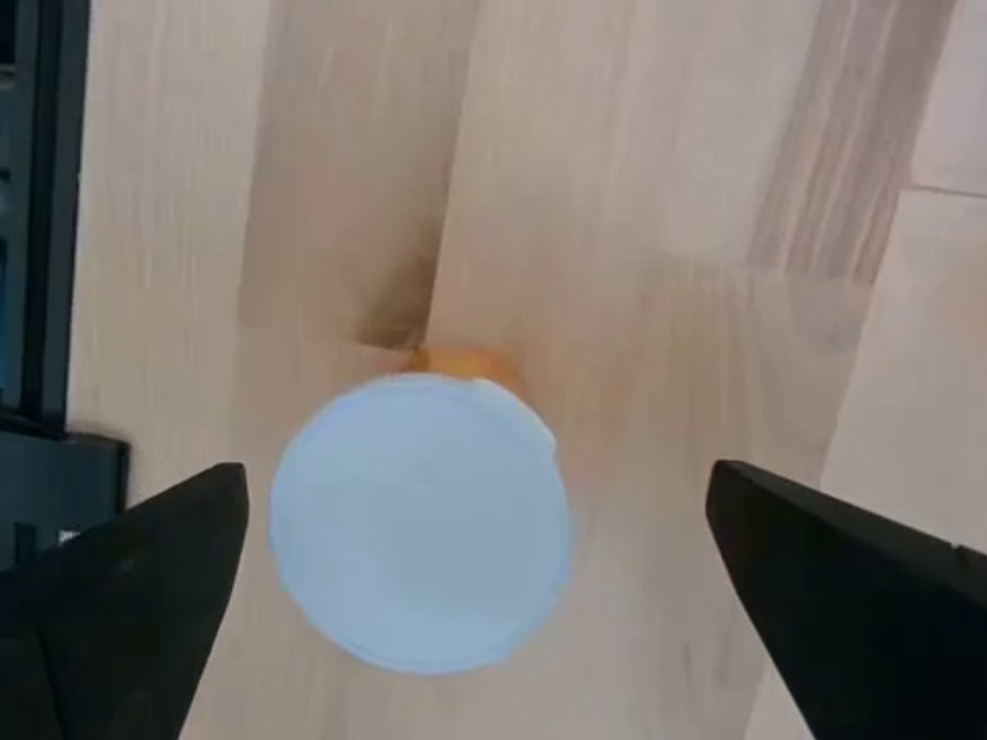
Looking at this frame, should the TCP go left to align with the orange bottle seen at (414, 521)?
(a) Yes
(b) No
(a)
